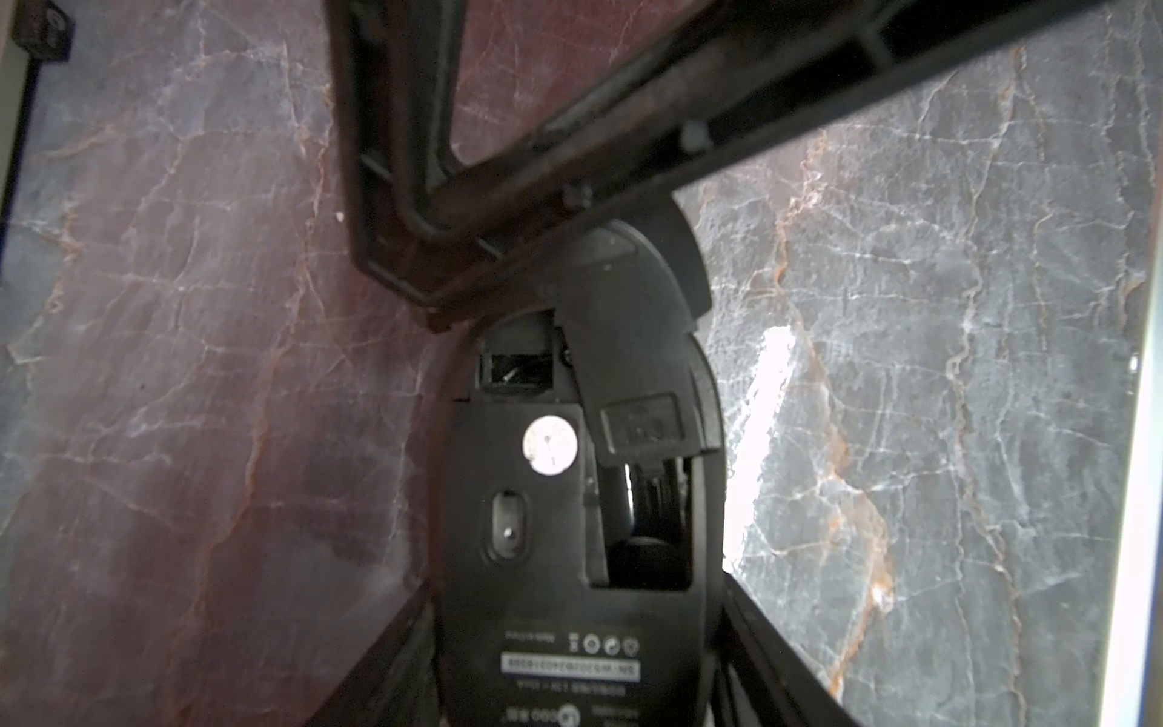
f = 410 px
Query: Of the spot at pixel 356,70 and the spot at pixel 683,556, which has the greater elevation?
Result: the spot at pixel 356,70
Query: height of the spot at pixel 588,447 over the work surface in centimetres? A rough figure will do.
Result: approx. 3 centimeters
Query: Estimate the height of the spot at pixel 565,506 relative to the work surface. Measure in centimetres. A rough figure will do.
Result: approx. 3 centimeters
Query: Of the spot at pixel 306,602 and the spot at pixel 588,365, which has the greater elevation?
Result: the spot at pixel 588,365
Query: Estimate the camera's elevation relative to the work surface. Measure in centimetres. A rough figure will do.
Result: approx. 11 centimeters
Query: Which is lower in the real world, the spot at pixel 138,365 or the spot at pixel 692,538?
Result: the spot at pixel 138,365
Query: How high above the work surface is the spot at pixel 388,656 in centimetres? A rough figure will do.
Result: approx. 4 centimeters
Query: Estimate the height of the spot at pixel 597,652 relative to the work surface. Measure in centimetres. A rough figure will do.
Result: approx. 3 centimeters
